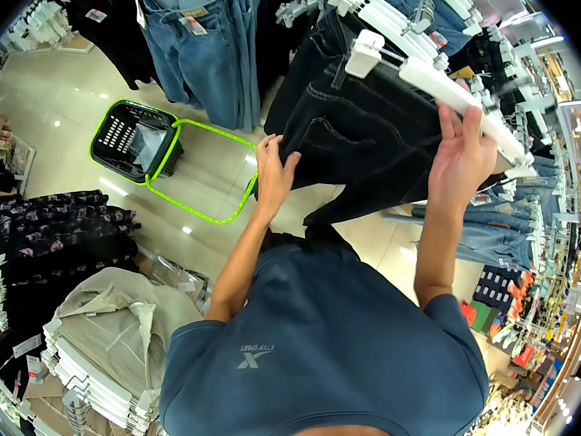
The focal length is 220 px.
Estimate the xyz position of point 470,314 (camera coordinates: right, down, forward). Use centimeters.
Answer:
(217.8, 108.3, 182.2)

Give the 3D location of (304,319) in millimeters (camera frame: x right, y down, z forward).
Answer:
(19, 128, 262)

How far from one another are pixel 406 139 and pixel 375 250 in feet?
5.375

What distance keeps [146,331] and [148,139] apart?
3.946ft

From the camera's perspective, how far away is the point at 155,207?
1.328 meters

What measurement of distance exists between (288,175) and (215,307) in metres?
0.283

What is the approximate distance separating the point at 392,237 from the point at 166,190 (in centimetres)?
174.1

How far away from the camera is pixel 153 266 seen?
1231 millimetres

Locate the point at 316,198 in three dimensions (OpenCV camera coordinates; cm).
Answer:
(15.8, -11.9, 134.2)

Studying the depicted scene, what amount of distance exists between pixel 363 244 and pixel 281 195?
141.9 centimetres

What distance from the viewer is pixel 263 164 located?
418 millimetres

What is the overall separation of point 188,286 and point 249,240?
43.72 inches

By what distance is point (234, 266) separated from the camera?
400mm

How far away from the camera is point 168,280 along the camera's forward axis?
119.3cm

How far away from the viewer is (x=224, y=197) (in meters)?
1.382

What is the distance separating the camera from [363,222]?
5.051 feet

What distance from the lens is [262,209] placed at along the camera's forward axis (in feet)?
1.336

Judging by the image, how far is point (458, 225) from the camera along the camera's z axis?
0.703 feet
